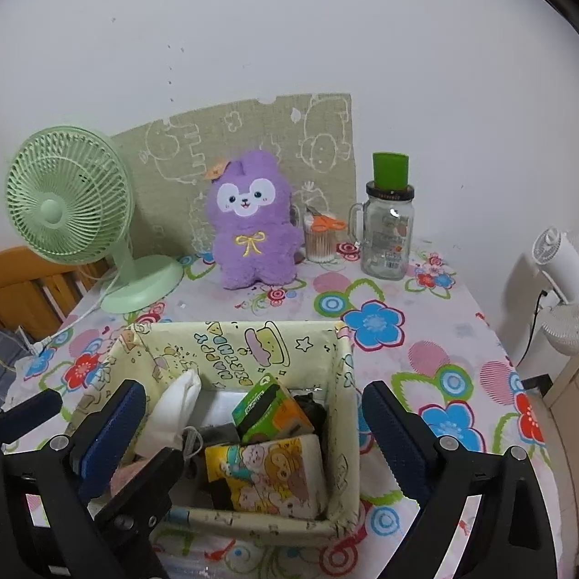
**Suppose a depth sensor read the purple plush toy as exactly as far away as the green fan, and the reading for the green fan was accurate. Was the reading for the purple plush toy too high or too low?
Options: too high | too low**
too low

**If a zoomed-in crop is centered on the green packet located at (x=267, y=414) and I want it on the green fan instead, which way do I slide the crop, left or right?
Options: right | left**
left

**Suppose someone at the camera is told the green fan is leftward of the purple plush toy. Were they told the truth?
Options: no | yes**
yes

